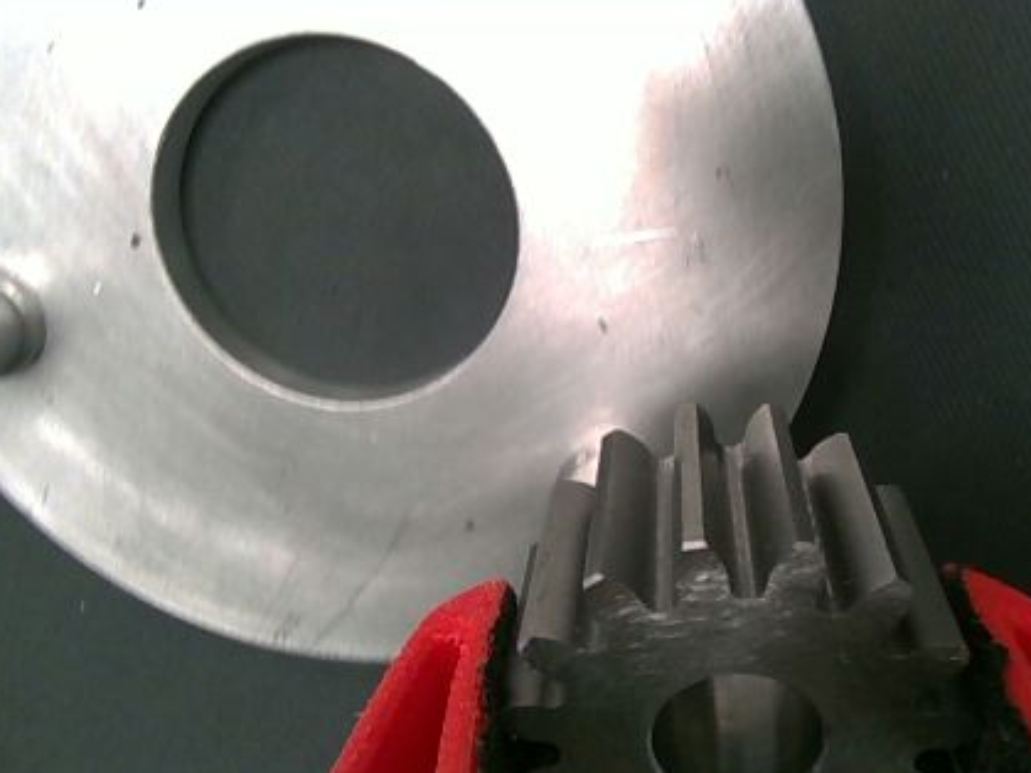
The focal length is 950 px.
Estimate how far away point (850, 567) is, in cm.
8.0
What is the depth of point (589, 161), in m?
0.118
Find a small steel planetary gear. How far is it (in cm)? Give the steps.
Location: (741, 658)
Opposite edges: (520, 651), (965, 651)
Size in pixels = 965 - 520 = 445 px
Physical size ≈ 3.7 cm
Depth = focal length · physical size / size in pixels = 950 · 3.7 / 445 = 7.9 cm
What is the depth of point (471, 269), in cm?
12.7
